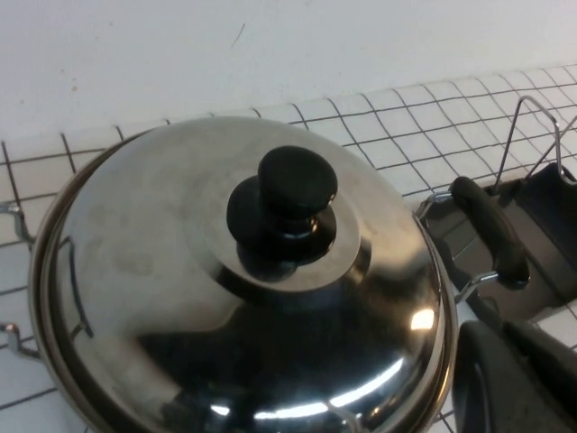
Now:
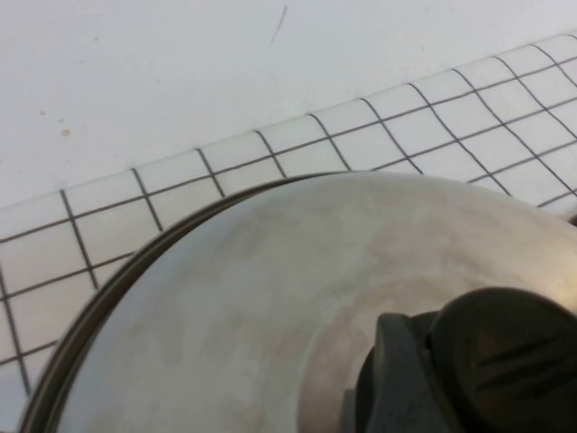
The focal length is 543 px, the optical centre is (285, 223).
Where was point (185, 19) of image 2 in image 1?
[175, 23]
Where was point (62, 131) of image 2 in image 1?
[72, 87]
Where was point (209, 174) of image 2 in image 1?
hidden
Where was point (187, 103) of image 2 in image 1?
[166, 83]
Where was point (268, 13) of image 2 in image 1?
[232, 29]
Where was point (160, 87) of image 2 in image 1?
[149, 68]
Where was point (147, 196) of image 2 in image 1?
hidden
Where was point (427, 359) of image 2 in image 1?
on the gripper
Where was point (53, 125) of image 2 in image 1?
[70, 82]
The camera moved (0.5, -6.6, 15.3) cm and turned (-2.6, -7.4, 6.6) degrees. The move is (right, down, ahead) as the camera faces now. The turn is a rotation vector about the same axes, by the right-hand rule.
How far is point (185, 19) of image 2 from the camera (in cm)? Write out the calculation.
Same point in image 1: (175, 23)
Lens distortion: small
Corrected for the turn = (175, 23) rotated by (2.6, 7.4, -6.6) degrees = (222, 9)
Disparity in x = 222 - 185 = 37 px
Pixels from centre = 222 - 285 = -63 px
Depth = (focal length × move right - pixels from centre × move ahead) / disparity = (543 × 0.5 - (-63) × 15.3) / 37 = (271.5 - (-963.9)) / 37 = 1235.4 / 37 = 33.4 cm
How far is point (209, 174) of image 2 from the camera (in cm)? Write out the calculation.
Same point in image 1: hidden, so can't triangulate
Depth ≈ 43.8 cm
